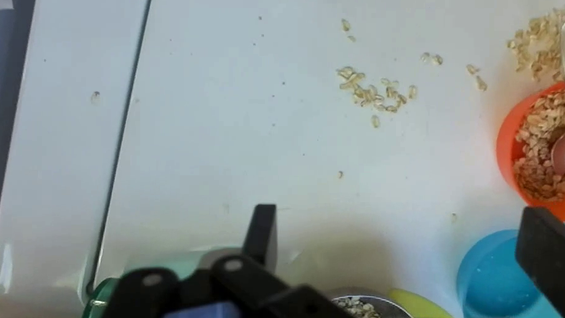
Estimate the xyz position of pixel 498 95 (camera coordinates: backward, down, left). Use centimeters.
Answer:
(-39.4, -5.7, -19.3)

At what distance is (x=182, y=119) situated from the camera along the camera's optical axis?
1.304ft

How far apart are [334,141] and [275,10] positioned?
4.81 inches

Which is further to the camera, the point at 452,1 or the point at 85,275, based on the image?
the point at 85,275

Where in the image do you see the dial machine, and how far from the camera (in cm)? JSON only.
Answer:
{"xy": [403, 237], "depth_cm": 41.1}

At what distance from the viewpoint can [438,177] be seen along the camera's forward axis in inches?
15.88

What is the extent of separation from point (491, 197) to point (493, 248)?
0.047m

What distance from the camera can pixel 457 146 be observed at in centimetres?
40.0

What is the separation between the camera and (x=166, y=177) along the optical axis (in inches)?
15.91

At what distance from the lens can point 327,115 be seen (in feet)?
1.298

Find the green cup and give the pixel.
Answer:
[96, 309]

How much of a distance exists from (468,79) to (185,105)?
25.0 cm

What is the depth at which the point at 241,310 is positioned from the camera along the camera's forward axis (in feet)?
0.339

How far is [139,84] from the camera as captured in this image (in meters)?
0.395

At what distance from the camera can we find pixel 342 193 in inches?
15.94

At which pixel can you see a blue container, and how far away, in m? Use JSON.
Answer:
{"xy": [497, 282], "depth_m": 0.411}

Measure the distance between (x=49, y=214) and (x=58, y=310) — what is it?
89 millimetres

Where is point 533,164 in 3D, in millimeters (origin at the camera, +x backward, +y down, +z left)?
(-398, 5, -229)
